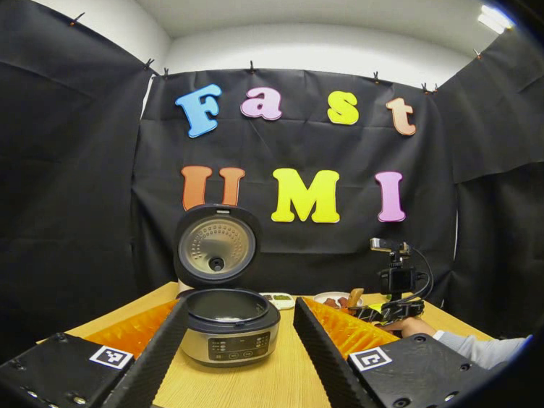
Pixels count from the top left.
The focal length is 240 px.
**Question:** Verify: pixel (212, 124) has smaller depth from the camera than the rice cooker at (229, 325).
**Answer:** No

**Question:** Is pixel (88, 113) at a shallower depth than pixel (190, 126)?
**Answer:** Yes

**Question:** need distance the rice cooker at (229, 325) to pixel (163, 239)
Measure in inches. No need to be exact.
**Answer:** 33 inches

**Question:** What's the camera depth reading for pixel (163, 239) in inches? No need to be exact.
**Answer:** 42 inches

**Question:** How far is pixel (163, 77) from where the picture was taken in inches? No need to be exact.
**Answer:** 44 inches

**Question:** If I'm looking through this camera, how far away is pixel (168, 274) in inches? No need to be exact.
**Answer:** 43 inches

